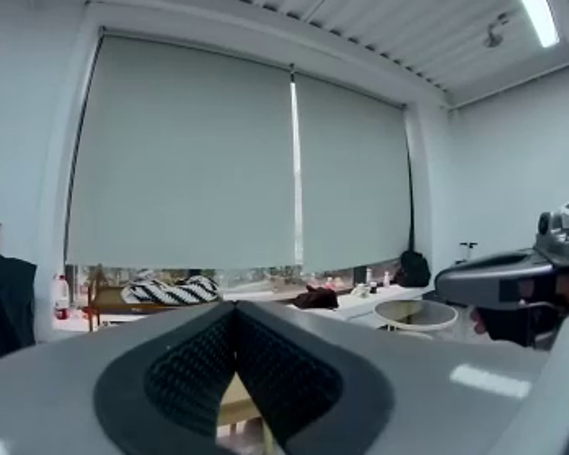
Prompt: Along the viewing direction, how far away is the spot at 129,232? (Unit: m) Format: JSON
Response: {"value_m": 1.419}

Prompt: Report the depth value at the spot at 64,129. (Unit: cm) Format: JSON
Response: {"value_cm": 100.8}

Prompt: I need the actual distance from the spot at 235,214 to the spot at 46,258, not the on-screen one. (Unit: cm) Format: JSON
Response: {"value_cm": 129.0}

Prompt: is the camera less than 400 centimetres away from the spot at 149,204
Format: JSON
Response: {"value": true}

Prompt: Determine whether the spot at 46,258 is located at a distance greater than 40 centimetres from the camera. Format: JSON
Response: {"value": true}

